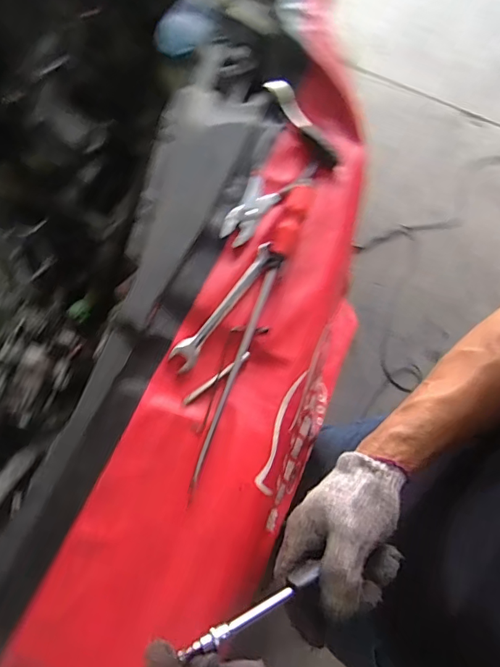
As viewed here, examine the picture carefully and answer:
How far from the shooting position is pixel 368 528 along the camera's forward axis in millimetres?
336

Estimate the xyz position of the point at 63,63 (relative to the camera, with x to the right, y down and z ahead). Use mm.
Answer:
(-299, -432, 735)

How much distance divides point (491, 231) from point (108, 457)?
6.014ft

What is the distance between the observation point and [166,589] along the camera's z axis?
51.7 centimetres

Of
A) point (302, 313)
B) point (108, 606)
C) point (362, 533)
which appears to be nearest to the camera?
point (362, 533)

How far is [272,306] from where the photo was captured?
0.600 m

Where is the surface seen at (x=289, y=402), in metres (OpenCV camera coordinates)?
(0.050, 0.087, 0.580)

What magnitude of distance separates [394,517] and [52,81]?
788 mm

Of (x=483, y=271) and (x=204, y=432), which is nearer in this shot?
(x=204, y=432)

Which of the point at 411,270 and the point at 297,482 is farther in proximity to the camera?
the point at 411,270

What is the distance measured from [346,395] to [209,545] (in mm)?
1005

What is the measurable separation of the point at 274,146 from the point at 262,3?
258mm

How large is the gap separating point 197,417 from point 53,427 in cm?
39.9

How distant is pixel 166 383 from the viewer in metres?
0.546

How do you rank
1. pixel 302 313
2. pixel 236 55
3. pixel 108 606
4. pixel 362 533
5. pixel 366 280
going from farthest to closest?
pixel 366 280 → pixel 236 55 → pixel 302 313 → pixel 108 606 → pixel 362 533

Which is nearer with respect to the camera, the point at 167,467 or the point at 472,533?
the point at 472,533

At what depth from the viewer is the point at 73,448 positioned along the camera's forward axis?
0.510 meters

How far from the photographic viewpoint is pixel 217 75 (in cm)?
65.0

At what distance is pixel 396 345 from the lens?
1612mm

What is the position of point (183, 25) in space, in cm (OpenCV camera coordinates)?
(-9.6, -44.7, 66.6)

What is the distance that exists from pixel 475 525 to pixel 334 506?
0.359 ft

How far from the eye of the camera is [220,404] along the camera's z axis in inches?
22.43

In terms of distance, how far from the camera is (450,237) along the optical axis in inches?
70.38
